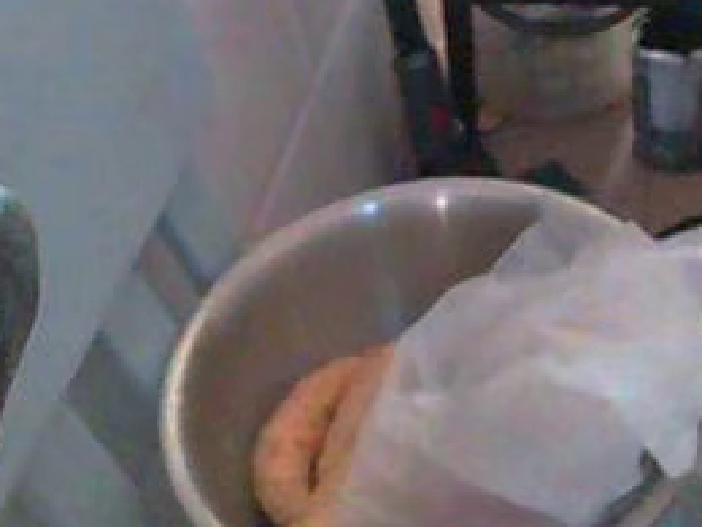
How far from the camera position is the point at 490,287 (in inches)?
25.52

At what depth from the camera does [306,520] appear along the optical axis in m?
0.619

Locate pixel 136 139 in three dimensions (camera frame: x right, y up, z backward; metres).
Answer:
(-0.112, 0.065, -0.568)

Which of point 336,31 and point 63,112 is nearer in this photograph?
point 63,112

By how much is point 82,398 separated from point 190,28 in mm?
216

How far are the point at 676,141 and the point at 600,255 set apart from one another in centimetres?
64.9

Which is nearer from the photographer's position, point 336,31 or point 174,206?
point 174,206

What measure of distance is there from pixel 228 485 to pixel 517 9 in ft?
2.203

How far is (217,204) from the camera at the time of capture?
699 millimetres

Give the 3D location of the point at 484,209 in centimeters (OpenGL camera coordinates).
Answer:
(8.2, 3.4, -68.5)

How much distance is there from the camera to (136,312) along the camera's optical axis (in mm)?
616

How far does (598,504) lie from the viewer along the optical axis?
551 mm

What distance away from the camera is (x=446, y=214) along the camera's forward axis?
0.691 metres

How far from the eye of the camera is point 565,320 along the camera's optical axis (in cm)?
56.2

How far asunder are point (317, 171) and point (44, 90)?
419mm

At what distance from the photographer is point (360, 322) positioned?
706 millimetres

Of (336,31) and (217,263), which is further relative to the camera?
(336,31)
